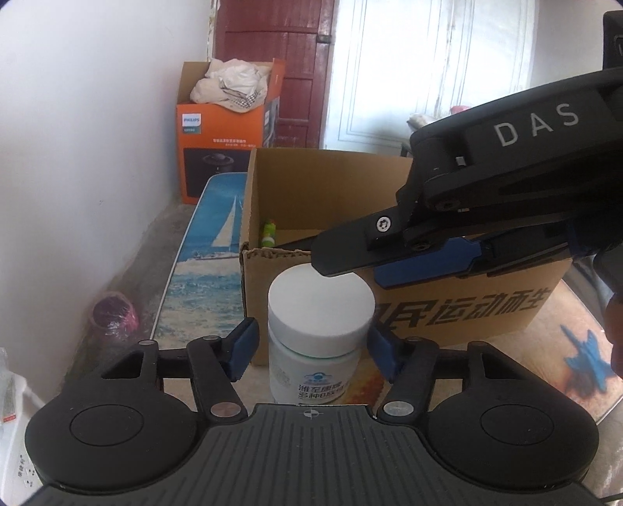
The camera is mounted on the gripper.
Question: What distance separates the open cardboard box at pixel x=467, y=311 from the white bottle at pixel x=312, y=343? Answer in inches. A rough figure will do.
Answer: 6 in

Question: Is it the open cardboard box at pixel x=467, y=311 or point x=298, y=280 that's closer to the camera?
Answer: Point x=298, y=280

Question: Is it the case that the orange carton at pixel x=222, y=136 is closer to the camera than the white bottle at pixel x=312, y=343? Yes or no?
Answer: No

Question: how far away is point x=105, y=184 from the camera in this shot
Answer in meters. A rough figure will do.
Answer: 0.78 m

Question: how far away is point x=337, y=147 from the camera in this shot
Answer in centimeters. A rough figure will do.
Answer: 202 cm

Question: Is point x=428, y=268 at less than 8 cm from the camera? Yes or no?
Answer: No

